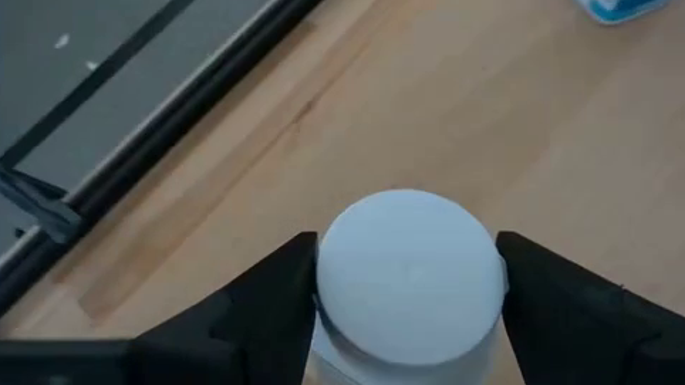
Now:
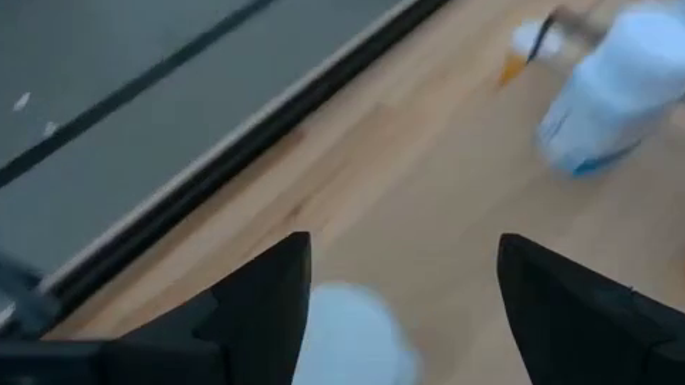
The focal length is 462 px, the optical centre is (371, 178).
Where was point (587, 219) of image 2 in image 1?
[626, 74]
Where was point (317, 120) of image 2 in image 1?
[325, 10]
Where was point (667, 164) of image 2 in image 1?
out of view
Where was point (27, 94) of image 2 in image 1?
[66, 35]
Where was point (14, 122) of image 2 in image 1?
[58, 62]
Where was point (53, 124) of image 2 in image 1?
[93, 63]
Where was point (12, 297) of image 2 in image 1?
[32, 211]
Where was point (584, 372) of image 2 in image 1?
on the gripper
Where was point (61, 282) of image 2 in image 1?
[80, 195]
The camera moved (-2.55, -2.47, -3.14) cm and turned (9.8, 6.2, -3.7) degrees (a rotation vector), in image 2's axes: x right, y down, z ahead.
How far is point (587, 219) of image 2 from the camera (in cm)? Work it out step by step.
In image 1: (626, 74)
Lens distortion: small
With the camera's turn undone = (626, 74) rotated by (-9.8, -6.2, 3.7) degrees = (563, 172)
Disparity in y = 172 - 219 = -47 px
Pixels from centre = 172 - 178 = -6 px
Depth = (focal length * move down - pixels from centre * move ahead) / disparity = (462 * (-2.47) - (-6) * (-3.14)) / (-47) = (-1141.14 - 18.84) / (-47) = -1159.98 / (-47) = 24.7 cm
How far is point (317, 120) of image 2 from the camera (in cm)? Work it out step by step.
In image 1: (325, 10)
Lens distortion: small
With the camera's turn undone = (325, 10) rotated by (-9.8, -6.2, 3.7) degrees = (285, 89)
Disparity in x = 285 - 317 = -32 px
Pixels from centre = 285 - 371 = -86 px
Depth = (focal length * move right - pixels from centre * move ahead) / disparity = (462 * (-2.55) - (-86) * (-3.14)) / (-32) = (-1178.1 - 270.04) / (-32) = -1448.14 / (-32) = 45.3 cm
